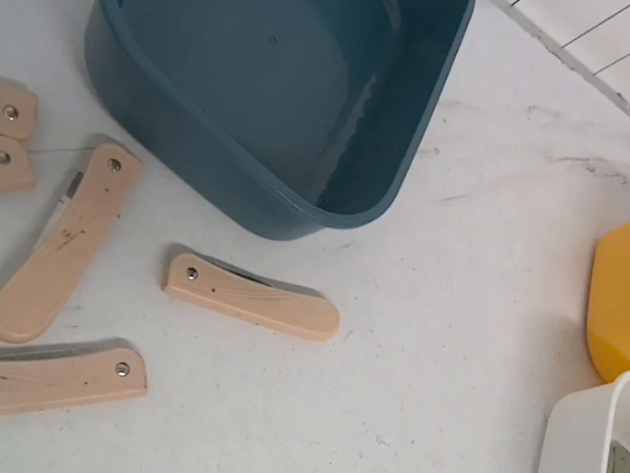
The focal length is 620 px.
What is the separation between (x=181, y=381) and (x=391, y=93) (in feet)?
0.73

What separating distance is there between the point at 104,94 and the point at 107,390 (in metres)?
0.13

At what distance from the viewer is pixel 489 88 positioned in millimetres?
523

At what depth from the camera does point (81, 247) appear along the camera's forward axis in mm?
283

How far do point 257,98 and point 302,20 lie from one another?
67 mm

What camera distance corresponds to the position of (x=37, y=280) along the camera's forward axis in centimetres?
27.0

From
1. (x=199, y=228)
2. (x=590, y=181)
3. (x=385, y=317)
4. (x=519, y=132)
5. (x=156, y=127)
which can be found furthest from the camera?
(x=590, y=181)

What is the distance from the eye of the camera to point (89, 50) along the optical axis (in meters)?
0.30

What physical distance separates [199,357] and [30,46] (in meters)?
0.15

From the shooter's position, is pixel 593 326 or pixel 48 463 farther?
pixel 593 326

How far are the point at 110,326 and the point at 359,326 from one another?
0.488 feet

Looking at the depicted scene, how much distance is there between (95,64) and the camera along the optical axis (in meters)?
0.30

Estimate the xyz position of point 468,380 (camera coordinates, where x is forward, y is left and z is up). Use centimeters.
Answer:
(42.0, -10.9, -9.6)

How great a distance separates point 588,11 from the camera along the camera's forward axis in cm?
59.3

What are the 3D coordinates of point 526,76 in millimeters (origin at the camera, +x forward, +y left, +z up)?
(558, -189, 128)

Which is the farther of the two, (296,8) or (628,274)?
(628,274)

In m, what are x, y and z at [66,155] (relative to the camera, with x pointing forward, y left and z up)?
(0.302, 0.111, 0.032)

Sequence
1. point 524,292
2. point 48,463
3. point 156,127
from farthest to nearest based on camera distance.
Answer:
point 524,292
point 156,127
point 48,463

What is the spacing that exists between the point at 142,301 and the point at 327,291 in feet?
0.37

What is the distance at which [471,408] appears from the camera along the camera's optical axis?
41.4 centimetres

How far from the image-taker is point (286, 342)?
0.34 meters

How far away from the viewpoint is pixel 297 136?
15.10 inches

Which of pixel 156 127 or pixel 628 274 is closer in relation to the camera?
pixel 156 127
